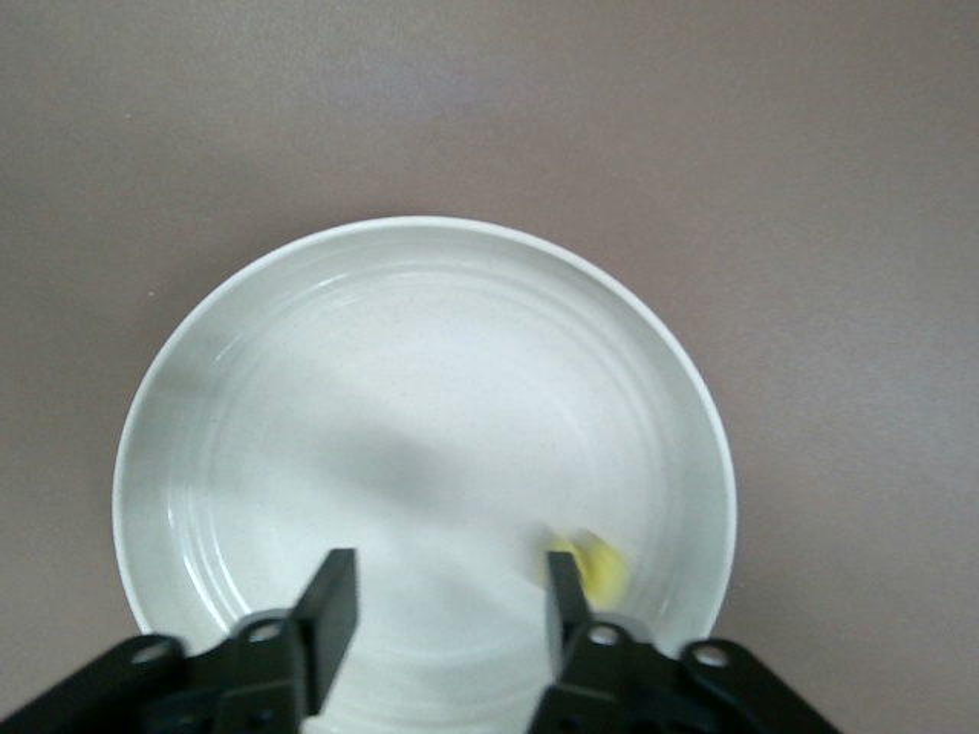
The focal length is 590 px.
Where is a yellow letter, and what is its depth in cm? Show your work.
Pixel: (595, 571)
Endpoints: (573, 537), (621, 599)
Span in pixels = √((621 − 573)² + (599 − 537)²) = 78 px
Physical span ≈ 2.8 cm
Depth = focal length × physical span / span in pixels = 590 × 2.8 / 78 = 21.2 cm
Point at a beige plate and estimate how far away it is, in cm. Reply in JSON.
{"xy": [308, 306], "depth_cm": 19.2}
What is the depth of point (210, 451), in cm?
20.1
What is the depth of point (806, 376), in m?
0.208
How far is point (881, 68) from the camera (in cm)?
19.1
